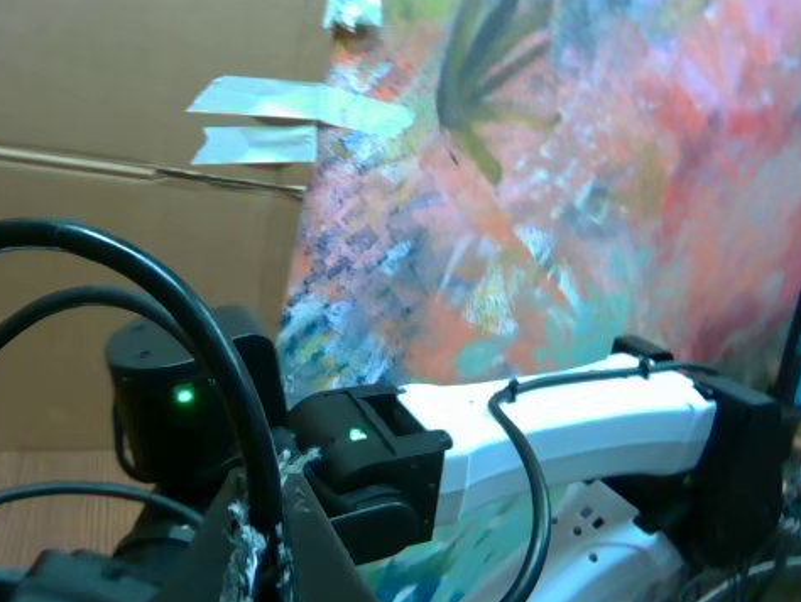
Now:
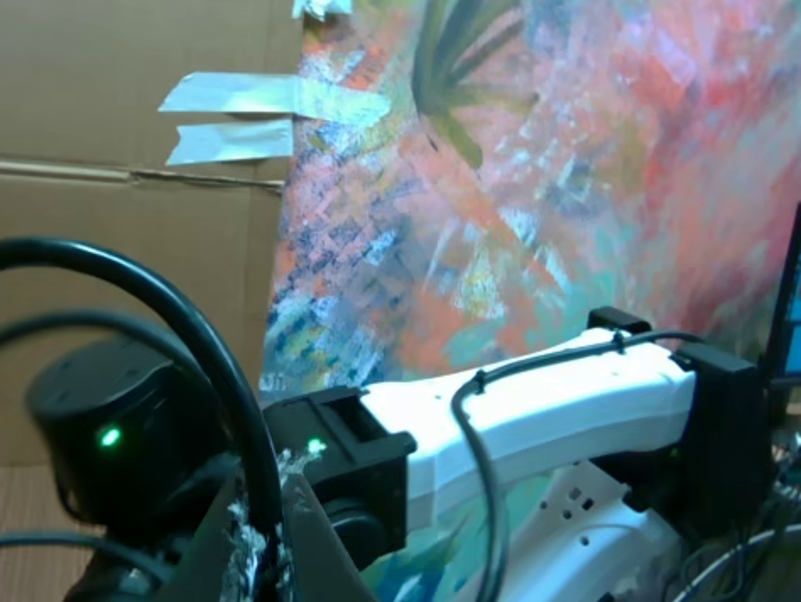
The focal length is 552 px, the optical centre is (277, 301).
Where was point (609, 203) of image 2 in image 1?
[625, 226]
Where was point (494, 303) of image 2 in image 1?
[504, 319]
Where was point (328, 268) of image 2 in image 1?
[343, 274]
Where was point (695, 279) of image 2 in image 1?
[707, 307]
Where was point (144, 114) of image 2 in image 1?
[171, 114]
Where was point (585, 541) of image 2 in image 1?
[594, 558]
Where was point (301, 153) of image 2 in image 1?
[324, 159]
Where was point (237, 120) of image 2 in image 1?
[263, 124]
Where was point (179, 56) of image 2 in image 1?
[211, 60]
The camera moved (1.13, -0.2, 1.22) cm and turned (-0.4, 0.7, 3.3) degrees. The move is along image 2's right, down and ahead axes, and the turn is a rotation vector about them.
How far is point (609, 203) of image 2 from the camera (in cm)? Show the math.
Same point in image 1: (625, 226)
Lens distortion: small
Without the rotation = (625, 226) rotated by (0.4, -0.7, -3.3) degrees = (611, 203)
Parallax in x = 611 - 609 = 2 px, too small to triangulate
Depth by eye ≈ 101.7 cm
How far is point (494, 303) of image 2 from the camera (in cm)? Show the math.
Same point in image 1: (504, 319)
Lens distortion: small
Without the rotation = (504, 319) rotated by (0.4, -0.7, -3.3) degrees = (497, 302)
Parallax in x = 497 - 494 = 3 px, too small to triangulate
Depth by eye ≈ 100.3 cm
